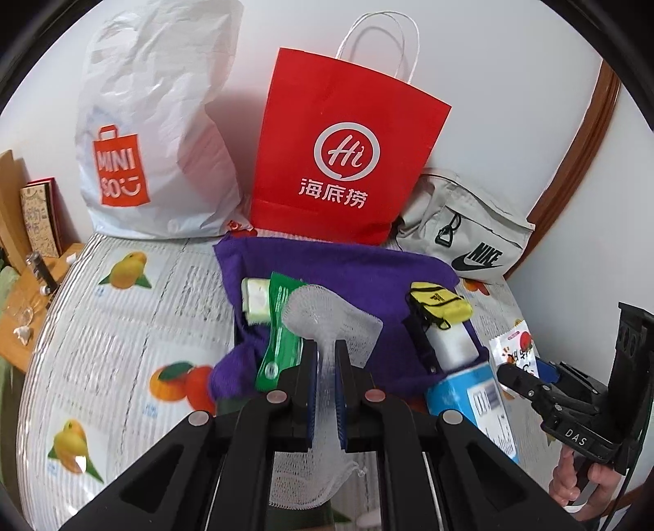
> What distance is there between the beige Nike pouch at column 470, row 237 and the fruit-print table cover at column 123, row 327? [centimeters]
54.0 cm.
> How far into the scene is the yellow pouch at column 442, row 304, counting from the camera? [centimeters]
30.6 cm.
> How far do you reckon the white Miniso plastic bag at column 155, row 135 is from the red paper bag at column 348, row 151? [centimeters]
22.9 cm.
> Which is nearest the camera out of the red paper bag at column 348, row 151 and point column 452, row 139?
The red paper bag at column 348, row 151.
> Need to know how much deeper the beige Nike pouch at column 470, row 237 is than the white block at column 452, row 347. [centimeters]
10.2 cm.
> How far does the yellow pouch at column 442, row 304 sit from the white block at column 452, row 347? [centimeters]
5.9 cm.
